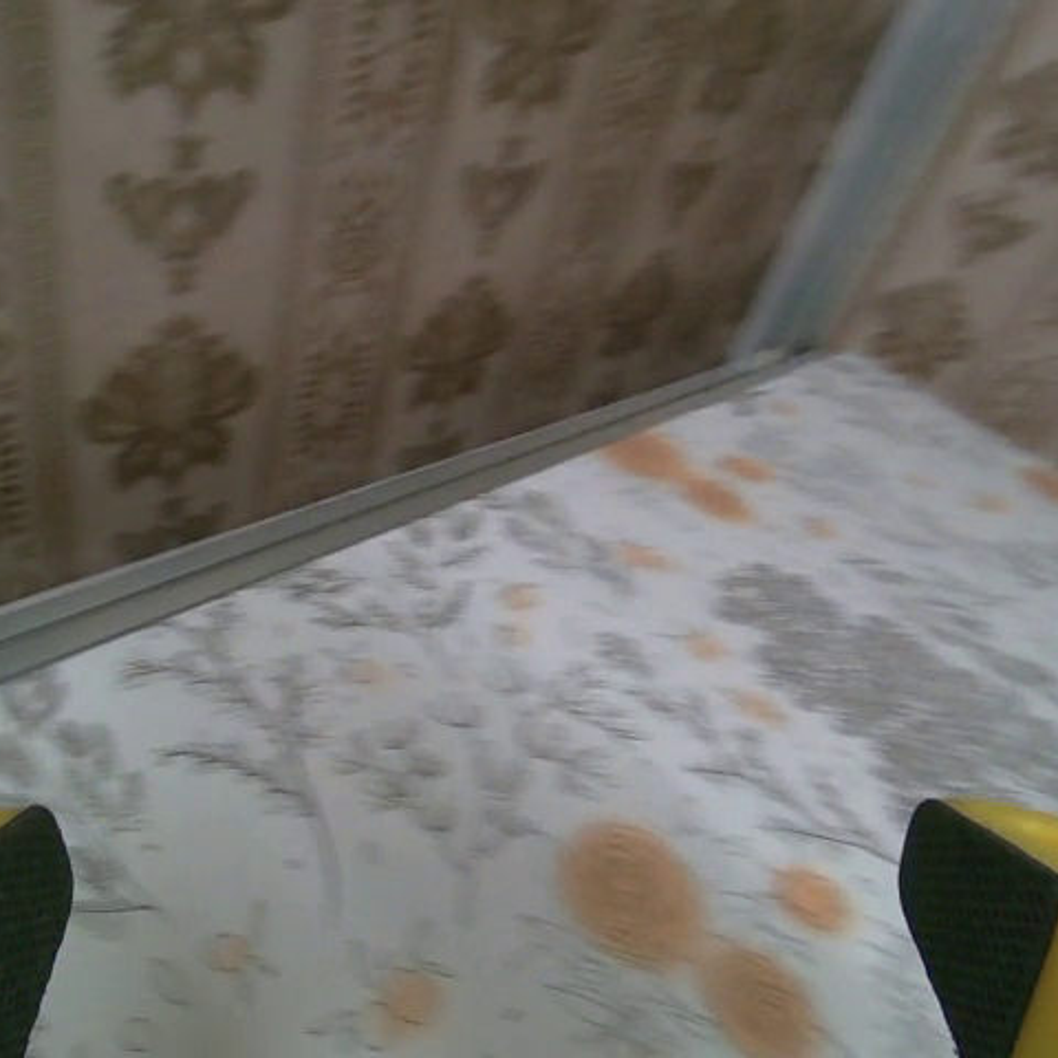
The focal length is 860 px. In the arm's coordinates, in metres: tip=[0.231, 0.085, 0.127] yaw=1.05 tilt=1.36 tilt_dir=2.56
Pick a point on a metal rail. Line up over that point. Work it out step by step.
Metal rail: at (305, 552)
Going straight down, the gripper lands: below the image
Error right in the image ~ -0.026 m
Error up in the image ~ 0.176 m
Image right, in the arm's axes = (cos(yaw), sin(yaw)) = (cos(1.05), sin(1.05)) = (0.498, 0.867)
Image up, in the arm's axes = (-sin(yaw), cos(yaw)) = (-0.867, 0.498)
Move = error right * image right + error up * image up = -0.026 * (0.498, 0.867) + 0.176 * (-0.867, 0.498) = (-0.166, 0.065) m
Goal = tip + move = (0.231, 0.085) + (-0.166, 0.065) = (0.065, 0.150) m
Distance to move = sqrt((-0.166)**2 + 0.065**2) = 0.178 m
Lined up already (within 0.02 m)? 0.178 >= 0.02, so no
